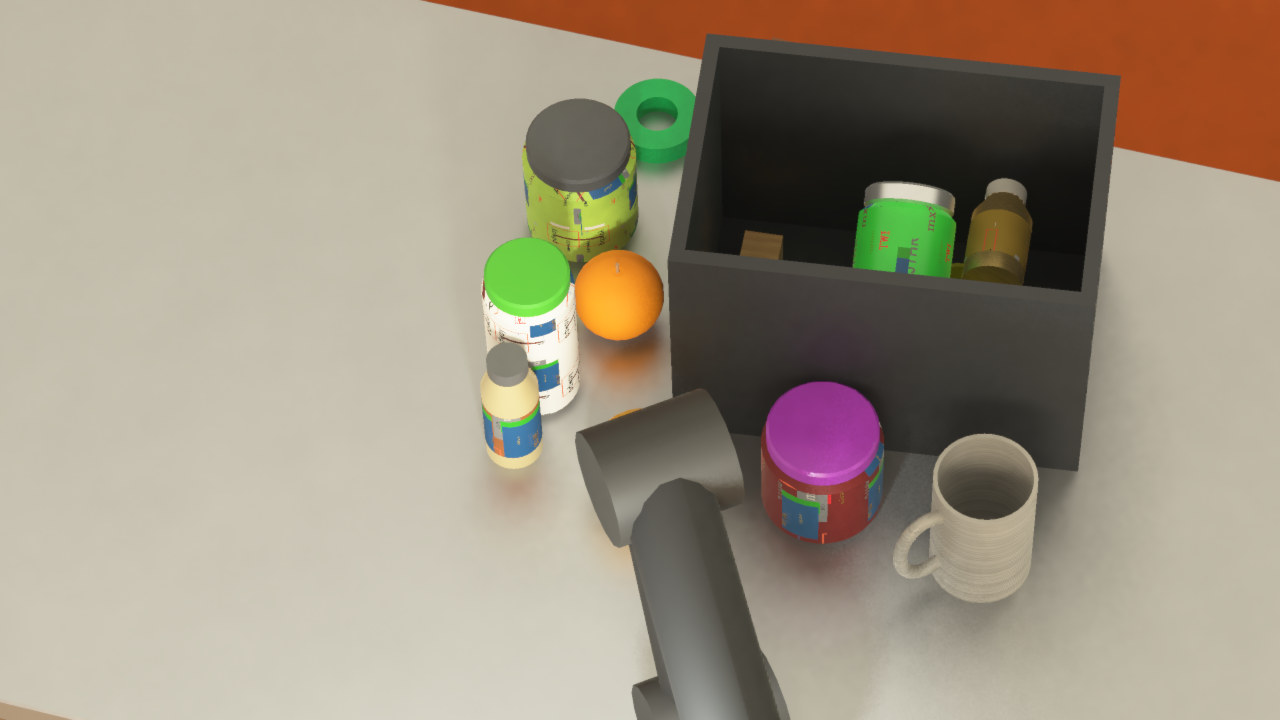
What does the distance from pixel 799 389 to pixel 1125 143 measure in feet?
2.673

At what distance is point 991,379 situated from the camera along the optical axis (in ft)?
10.831

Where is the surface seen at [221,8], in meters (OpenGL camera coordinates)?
(-0.330, 0.277, -3.639)

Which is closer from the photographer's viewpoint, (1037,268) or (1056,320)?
(1056,320)

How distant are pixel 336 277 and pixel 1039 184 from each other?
536 millimetres

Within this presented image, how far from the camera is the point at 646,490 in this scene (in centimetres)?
300.0

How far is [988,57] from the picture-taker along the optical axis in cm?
399.6

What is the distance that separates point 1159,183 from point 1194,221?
0.043 m

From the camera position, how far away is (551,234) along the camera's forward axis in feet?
11.395

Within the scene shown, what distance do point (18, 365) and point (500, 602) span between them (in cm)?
42.1

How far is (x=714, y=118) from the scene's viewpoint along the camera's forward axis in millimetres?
3357

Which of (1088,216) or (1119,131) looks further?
(1119,131)

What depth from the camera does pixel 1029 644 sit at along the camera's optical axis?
331.2 centimetres

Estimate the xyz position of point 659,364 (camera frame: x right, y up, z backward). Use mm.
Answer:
(15, -3, -3449)

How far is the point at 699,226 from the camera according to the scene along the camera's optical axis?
3331mm

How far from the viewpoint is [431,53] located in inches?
142.13

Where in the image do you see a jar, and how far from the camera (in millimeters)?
(822, 462), 3288 millimeters

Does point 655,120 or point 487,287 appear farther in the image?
point 655,120
